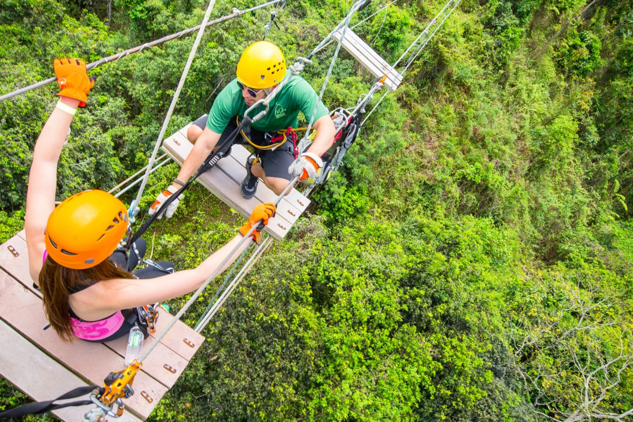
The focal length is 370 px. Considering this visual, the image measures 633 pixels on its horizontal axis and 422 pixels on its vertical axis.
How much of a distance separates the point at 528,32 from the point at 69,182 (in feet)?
48.0

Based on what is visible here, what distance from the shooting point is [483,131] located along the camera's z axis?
33.3ft

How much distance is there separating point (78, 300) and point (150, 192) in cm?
436

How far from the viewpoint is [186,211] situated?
19.5 feet

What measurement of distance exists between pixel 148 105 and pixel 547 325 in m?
9.34

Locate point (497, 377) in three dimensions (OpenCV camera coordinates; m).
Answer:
(3.26, 3.00, 6.66)

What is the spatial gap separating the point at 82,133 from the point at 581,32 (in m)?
17.0

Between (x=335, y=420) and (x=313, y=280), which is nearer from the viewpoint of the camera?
(x=335, y=420)

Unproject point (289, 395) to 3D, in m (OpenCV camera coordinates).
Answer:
(-0.35, 2.38, 4.77)

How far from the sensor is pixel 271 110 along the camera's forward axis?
9.54 ft

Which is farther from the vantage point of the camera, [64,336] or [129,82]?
[129,82]

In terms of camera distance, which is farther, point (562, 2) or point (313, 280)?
point (562, 2)

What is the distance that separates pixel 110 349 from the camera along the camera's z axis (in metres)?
2.32

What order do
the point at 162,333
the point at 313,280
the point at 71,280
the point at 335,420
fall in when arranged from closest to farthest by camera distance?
the point at 71,280, the point at 162,333, the point at 335,420, the point at 313,280

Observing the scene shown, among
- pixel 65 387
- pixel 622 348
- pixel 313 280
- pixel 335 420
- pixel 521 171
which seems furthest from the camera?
pixel 521 171

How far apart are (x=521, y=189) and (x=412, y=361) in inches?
296

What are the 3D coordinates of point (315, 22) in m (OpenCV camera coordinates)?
(-0.02, -3.94, 7.77)

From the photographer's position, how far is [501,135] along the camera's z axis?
419 inches

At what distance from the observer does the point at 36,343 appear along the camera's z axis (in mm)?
2234

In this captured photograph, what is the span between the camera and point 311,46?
7.68 meters

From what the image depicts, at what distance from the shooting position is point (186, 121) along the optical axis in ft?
19.6

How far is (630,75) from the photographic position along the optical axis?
14.5m

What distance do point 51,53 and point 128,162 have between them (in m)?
2.31
